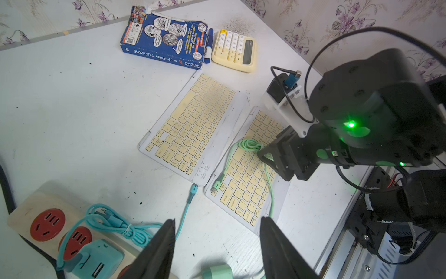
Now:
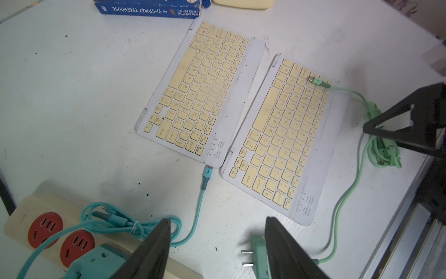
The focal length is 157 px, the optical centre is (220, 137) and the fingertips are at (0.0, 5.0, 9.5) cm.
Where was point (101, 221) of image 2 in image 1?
[101, 220]
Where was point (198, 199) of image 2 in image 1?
[183, 211]
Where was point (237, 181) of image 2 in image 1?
[216, 199]
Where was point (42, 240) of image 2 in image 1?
[44, 233]
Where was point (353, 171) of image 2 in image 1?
[303, 200]
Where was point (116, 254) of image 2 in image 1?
[113, 248]
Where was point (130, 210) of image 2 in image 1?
[124, 214]
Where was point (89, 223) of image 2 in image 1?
[90, 220]
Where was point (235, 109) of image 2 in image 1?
[220, 142]
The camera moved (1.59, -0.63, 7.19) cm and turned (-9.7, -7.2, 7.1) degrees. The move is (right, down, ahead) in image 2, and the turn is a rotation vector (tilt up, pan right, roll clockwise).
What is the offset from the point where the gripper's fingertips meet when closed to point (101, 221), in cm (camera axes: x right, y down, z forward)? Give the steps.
In image 1: (101, 220)
Lens distortion: small
With the camera's turn undone = (101, 220) rotated by (9.7, 7.2, -7.1) degrees = (144, 195)
Shift in x = 144 − 101 = 43 px
Pixels from centre = 144 − 220 = -76 px
Depth = (focal length × move right − pixels from centre × move ahead) ÷ shift = (157 × 1.59 − (-76) × 7.19) ÷ 43 = (249.63 − (-546.44)) ÷ 43 = 796.07 ÷ 43 = 18.5 cm
Right of the camera ≈ -14.1 cm
Down from the camera ≈ 9.4 cm
Offset = (right, down, depth) − fingertips = (-14.1, 9.4, 18.5) − (0.0, 5.0, 9.5) = (-14.1, 4.4, 9.0) cm
Would closing now pinch that exact spot? no
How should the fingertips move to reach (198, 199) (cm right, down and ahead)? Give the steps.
In image 1: (183, 211)
Lens distortion: small, but non-square pixels can throw off triangulation
Depth ≈ 23.0 cm
Right of the camera ≈ -3.2 cm
Down from the camera ≈ 8.6 cm
Offset = (right, down, depth) − fingertips = (-3.2, 8.6, 23.0) − (0.0, 5.0, 9.5) = (-3.2, 3.6, 13.5) cm
Would closing now pinch that exact spot? no
